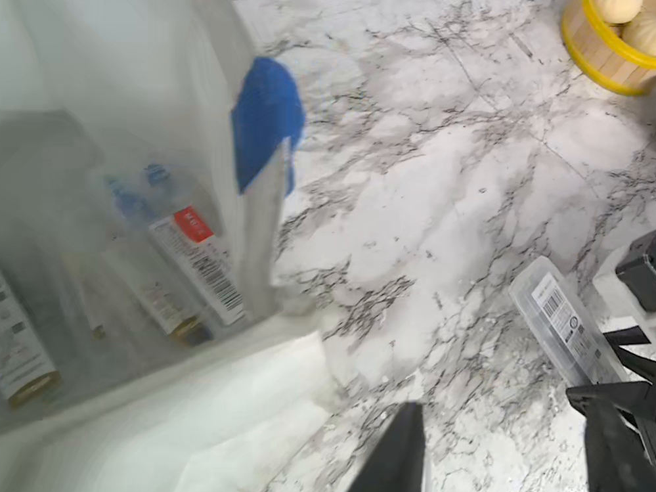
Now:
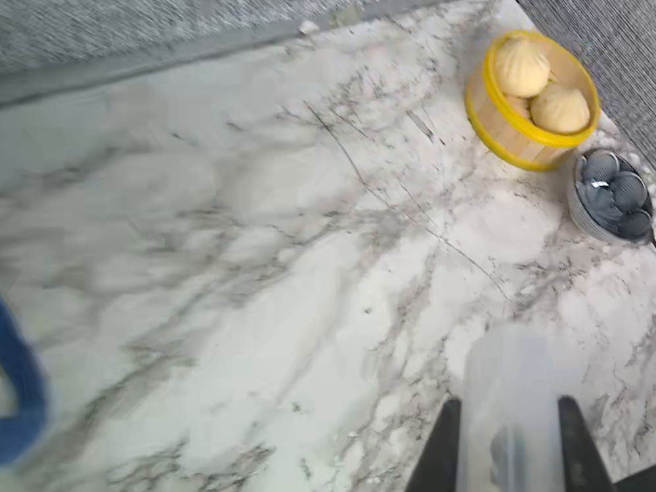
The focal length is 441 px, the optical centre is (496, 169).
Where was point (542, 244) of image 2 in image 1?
[631, 158]
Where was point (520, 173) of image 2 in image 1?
[610, 95]
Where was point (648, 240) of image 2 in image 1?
out of view
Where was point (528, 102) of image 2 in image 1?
[620, 29]
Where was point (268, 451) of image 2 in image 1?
[409, 282]
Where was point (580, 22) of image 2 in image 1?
out of view
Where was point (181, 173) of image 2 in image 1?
[335, 65]
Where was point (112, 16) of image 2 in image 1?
out of view
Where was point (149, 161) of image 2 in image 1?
[311, 53]
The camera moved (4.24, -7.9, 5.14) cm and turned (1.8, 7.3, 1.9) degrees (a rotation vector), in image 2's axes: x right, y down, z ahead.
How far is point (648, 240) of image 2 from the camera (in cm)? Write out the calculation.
Same point in image 1: out of view, so can't triangulate
Depth by eye ≈ 57.2 cm
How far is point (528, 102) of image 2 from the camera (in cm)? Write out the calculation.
Same point in image 1: (620, 29)
Lens distortion: small, but non-square pixels can throw off triangulation
Depth by eye ≈ 55.6 cm
